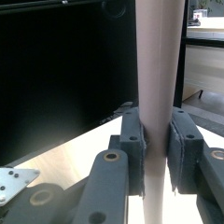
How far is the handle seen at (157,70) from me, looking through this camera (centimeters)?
Maybe 7.4 centimeters.
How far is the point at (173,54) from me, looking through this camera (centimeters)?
Maybe 7.1 centimeters.
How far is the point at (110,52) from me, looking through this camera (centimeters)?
Maybe 154.9 centimeters.
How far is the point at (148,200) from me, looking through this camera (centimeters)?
Maybe 12.7 centimeters.
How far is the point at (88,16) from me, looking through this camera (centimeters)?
Maybe 137.0 centimeters.
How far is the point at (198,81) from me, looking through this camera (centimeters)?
Maybe 165.8 centimeters.
